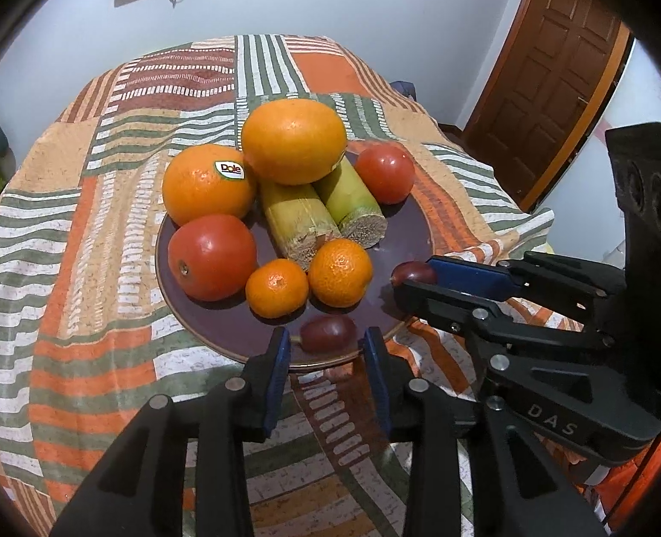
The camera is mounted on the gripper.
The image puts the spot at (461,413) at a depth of 0.065 meters.
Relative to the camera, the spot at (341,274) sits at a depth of 0.134 meters.
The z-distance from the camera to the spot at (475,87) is 1.463 meters.
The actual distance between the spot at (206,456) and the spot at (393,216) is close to 0.192 meters.
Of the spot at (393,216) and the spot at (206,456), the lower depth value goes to the spot at (206,456).
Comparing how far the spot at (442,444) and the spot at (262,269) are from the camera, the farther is the spot at (262,269).
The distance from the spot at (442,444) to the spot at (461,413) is 0.020 meters.
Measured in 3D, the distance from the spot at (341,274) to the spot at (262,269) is 0.040 meters.
